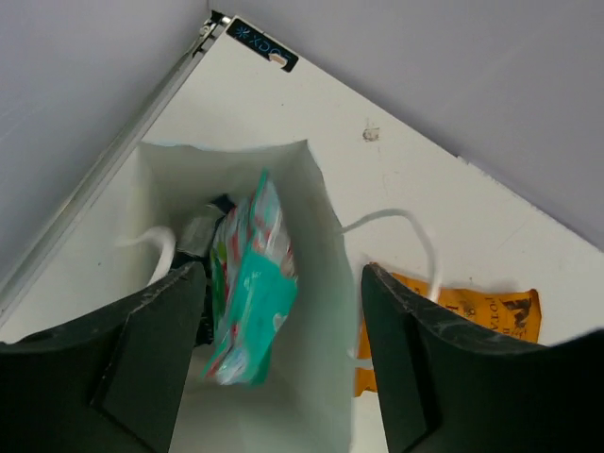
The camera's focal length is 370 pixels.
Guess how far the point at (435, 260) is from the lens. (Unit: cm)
54.7cm
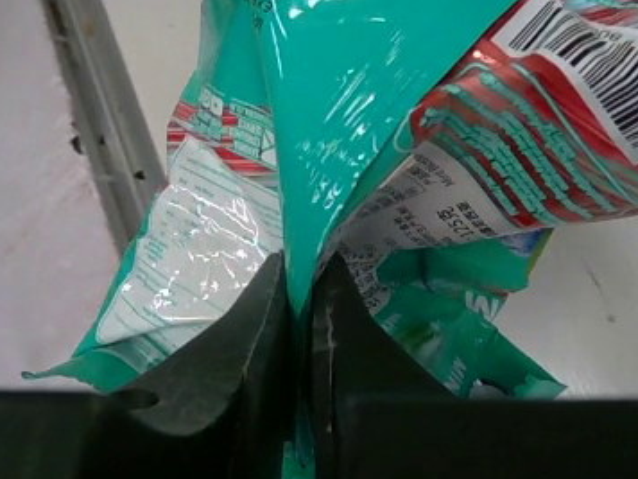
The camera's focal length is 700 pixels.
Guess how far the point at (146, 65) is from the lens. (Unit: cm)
35.7cm
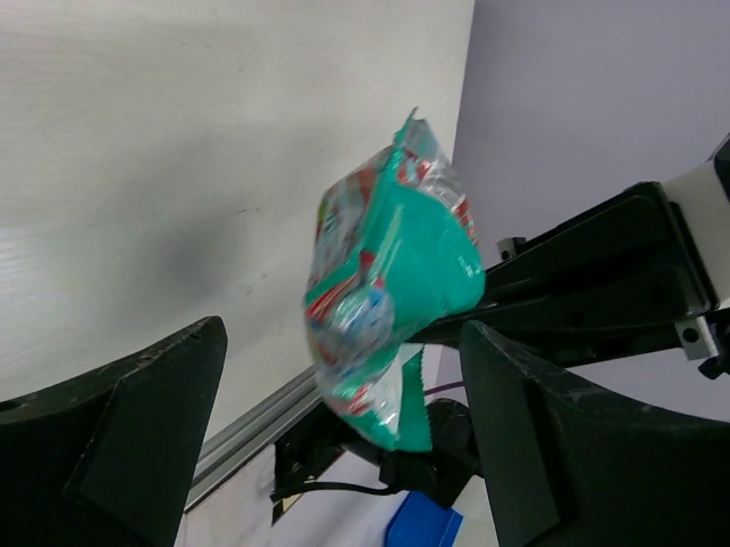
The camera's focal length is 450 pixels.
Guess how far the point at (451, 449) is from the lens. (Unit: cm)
38.3cm
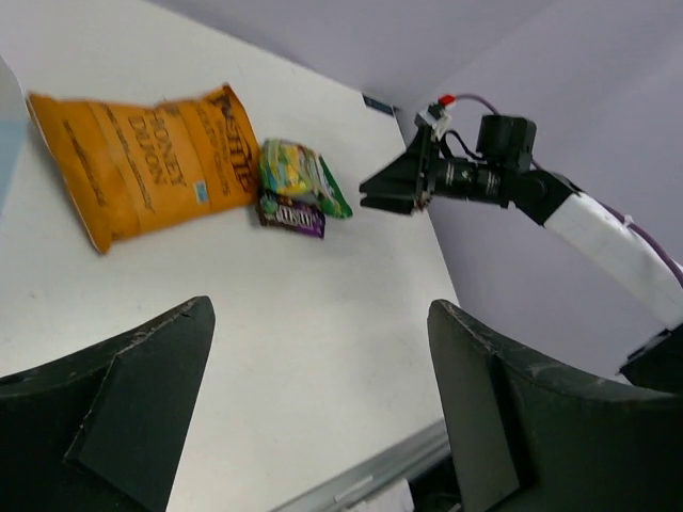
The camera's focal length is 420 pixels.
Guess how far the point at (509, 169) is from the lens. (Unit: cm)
54.4cm
